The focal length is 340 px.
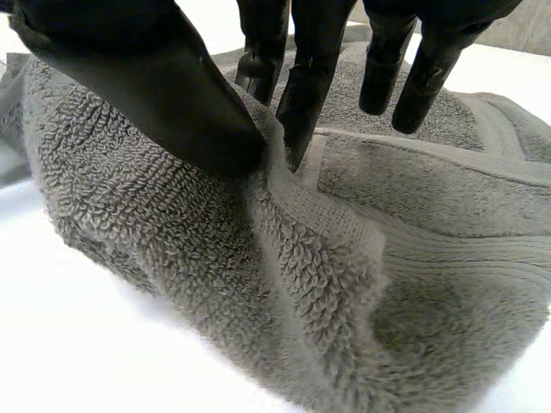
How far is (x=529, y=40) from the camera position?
0.578 metres

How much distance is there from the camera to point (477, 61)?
54.9cm

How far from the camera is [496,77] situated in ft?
1.594

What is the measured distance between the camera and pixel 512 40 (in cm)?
59.6

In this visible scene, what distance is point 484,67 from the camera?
523mm

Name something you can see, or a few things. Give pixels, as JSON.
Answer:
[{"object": "towel", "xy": [343, 283]}]

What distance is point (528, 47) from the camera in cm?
58.2

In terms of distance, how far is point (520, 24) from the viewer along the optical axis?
22.83 inches

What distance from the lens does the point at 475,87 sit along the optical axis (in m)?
0.459
